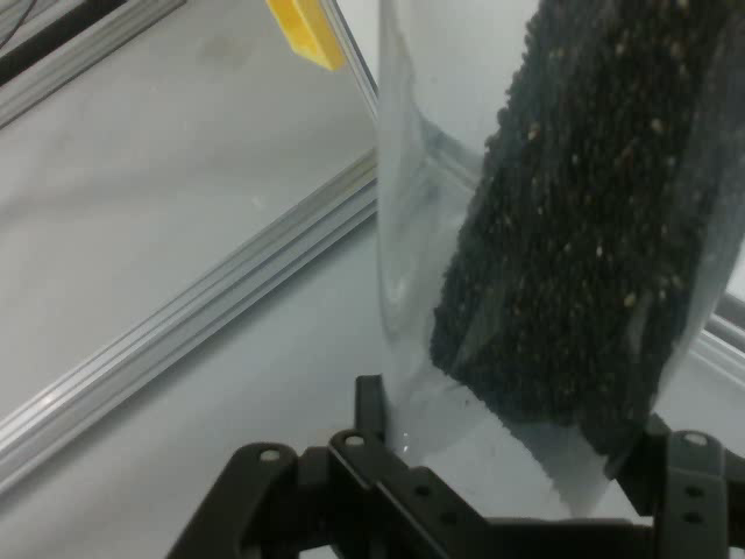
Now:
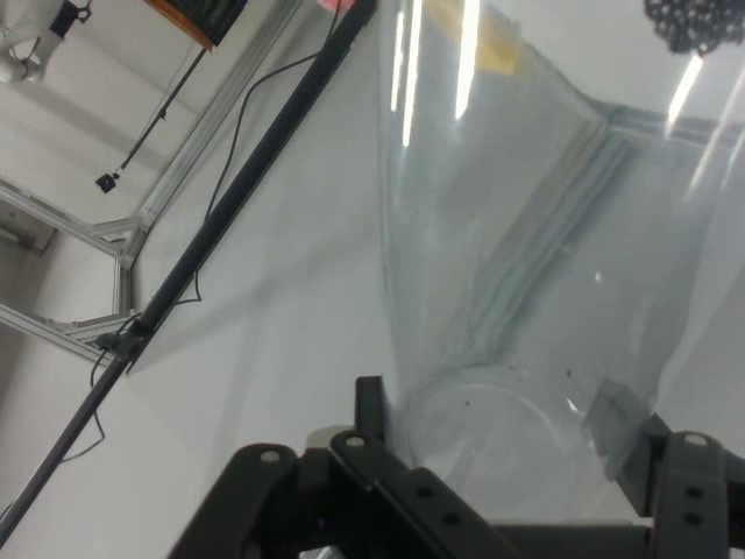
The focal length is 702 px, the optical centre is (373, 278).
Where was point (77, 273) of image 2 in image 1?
out of view
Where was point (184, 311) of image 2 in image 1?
out of view
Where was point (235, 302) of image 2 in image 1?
out of view
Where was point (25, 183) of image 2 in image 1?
out of view
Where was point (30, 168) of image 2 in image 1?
out of view
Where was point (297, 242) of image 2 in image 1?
[62, 173]
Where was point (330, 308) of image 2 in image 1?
[77, 248]
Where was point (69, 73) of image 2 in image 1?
out of view
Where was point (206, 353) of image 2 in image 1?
out of view
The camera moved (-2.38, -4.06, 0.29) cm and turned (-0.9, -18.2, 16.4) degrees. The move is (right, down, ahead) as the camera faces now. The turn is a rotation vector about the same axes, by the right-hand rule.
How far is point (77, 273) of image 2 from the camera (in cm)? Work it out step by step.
Same point in image 1: out of view, so can't triangulate
Estimated depth ≈ 381.3 cm
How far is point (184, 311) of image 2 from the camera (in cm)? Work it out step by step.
Same point in image 1: out of view, so can't triangulate
Estimated depth ≈ 212.5 cm
